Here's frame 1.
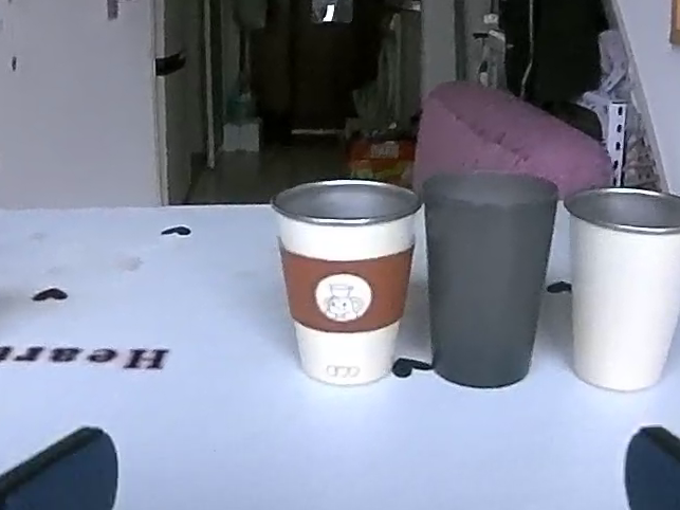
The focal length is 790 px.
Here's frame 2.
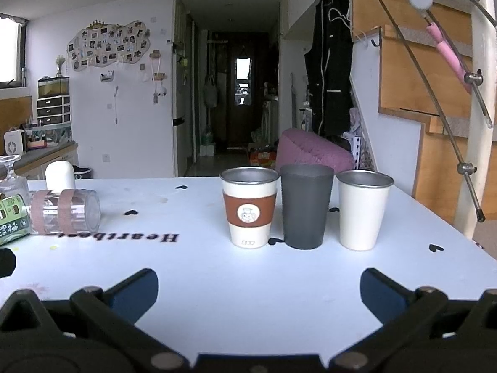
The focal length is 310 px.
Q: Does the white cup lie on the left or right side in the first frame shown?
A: right
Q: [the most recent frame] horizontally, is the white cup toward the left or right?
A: right
